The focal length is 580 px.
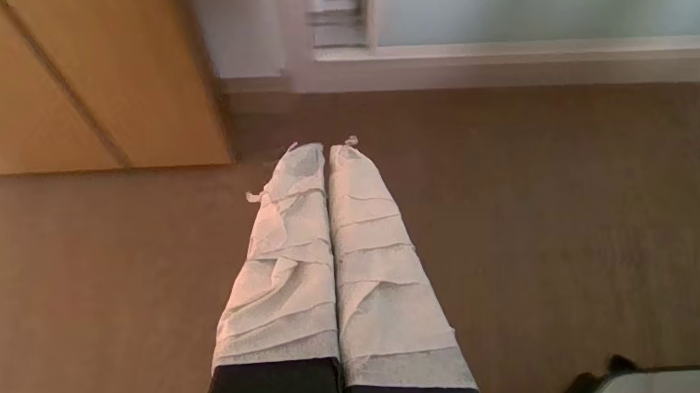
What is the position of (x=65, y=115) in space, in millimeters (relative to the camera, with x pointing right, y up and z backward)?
(-352, 100, -672)

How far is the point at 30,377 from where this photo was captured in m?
0.72

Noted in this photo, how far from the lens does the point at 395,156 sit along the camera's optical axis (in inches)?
34.01

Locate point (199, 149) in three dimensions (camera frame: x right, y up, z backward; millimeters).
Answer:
(-211, 66, -787)

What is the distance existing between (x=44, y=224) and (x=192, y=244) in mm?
230

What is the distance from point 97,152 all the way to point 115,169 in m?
0.06

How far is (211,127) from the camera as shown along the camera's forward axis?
0.73m

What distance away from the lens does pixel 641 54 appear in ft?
2.83

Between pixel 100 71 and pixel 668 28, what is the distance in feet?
2.41

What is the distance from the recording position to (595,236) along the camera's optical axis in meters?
0.82

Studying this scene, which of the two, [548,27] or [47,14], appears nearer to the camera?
[47,14]

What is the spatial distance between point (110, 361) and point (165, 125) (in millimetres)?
322

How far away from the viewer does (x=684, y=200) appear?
0.85 m

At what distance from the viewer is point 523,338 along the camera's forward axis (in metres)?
0.76

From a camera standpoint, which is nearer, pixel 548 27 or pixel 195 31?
pixel 195 31

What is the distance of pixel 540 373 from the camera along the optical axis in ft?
2.45

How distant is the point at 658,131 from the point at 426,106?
32.3 cm

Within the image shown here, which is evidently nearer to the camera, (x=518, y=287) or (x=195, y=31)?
(x=195, y=31)

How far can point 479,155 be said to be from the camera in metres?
0.87

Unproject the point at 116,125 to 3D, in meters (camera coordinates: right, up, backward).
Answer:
(-0.299, 0.091, -0.706)

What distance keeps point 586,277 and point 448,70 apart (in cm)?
34.1
